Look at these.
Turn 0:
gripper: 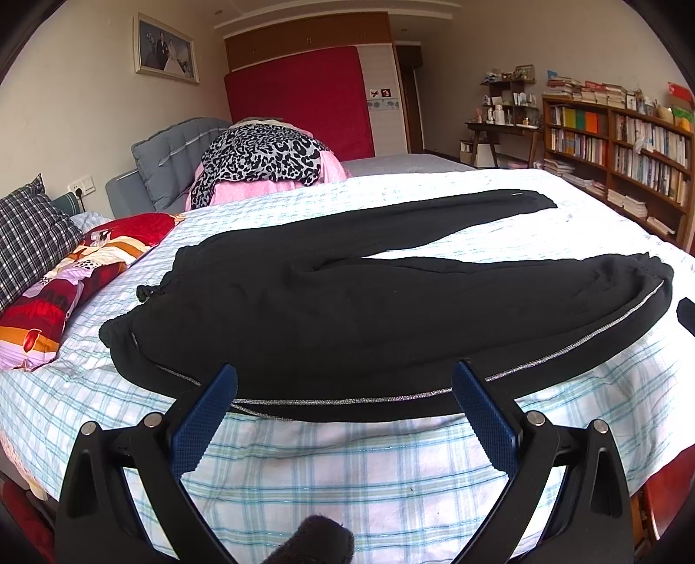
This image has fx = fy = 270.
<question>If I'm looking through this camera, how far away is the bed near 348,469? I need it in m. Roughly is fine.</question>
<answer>0.13</answer>
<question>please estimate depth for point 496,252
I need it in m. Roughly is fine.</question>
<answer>0.35</answer>
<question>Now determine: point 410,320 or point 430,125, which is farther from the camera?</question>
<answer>point 430,125</answer>
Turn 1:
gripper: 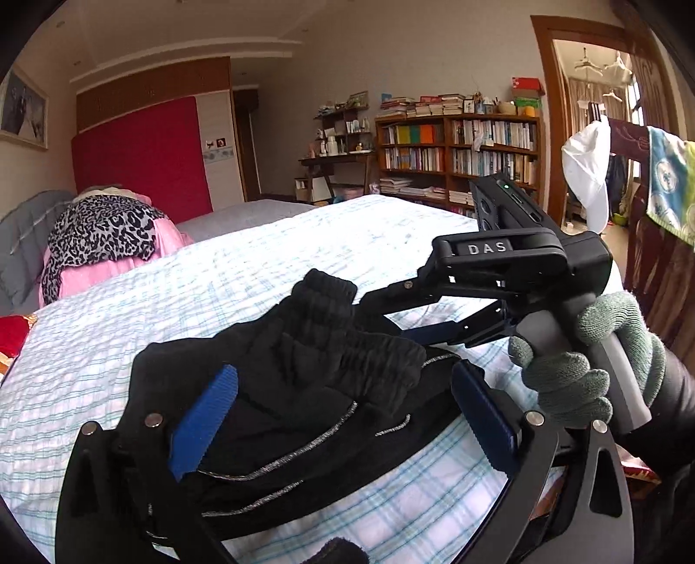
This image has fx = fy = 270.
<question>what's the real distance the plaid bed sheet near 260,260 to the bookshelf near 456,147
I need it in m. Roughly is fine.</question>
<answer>2.05</answer>
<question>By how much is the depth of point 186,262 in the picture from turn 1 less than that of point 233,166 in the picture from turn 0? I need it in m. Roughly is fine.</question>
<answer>0.43</answer>
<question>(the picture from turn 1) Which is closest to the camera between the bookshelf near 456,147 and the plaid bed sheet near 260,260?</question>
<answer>plaid bed sheet</answer>
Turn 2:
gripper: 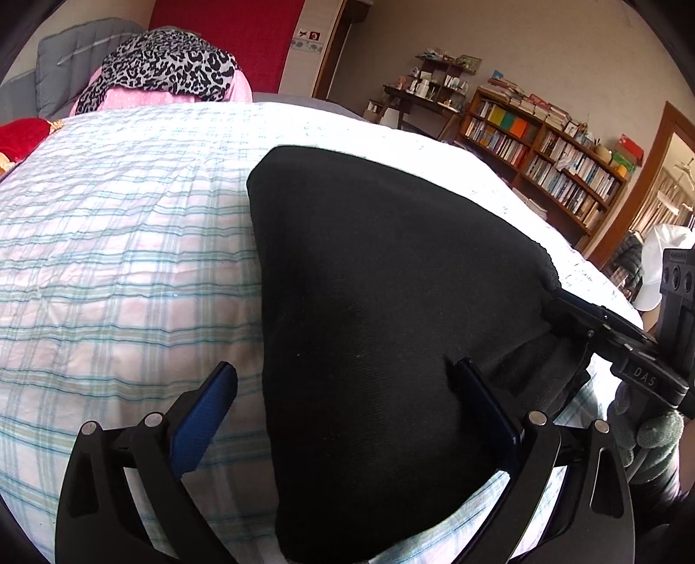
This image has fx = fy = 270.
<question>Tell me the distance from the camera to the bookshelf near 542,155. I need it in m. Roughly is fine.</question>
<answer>1.50</answer>
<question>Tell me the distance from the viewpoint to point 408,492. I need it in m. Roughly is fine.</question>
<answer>0.07</answer>
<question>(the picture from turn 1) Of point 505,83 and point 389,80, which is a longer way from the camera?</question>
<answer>point 389,80</answer>
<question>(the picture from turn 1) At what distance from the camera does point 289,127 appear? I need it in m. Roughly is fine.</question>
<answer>3.83</answer>
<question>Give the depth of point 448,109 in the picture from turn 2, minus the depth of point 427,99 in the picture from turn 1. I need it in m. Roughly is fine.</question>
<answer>0.28</answer>
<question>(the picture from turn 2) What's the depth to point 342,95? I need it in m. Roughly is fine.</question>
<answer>3.98</answer>
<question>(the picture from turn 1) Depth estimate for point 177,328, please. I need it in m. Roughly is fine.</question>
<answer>0.37</answer>
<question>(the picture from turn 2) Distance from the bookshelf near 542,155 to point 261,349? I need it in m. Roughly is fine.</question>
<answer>2.39</answer>
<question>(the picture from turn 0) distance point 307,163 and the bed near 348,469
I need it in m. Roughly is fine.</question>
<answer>1.09</answer>
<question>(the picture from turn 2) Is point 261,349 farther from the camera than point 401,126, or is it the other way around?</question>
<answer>point 401,126</answer>
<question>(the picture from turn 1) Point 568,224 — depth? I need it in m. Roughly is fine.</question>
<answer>1.49</answer>
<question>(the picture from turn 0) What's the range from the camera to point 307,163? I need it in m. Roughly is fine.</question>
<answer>1.02</answer>
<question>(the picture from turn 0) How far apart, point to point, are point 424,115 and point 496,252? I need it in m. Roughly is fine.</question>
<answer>5.48</answer>
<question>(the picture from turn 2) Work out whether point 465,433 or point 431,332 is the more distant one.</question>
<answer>point 431,332</answer>
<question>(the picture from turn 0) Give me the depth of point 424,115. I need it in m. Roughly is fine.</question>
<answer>4.42</answer>
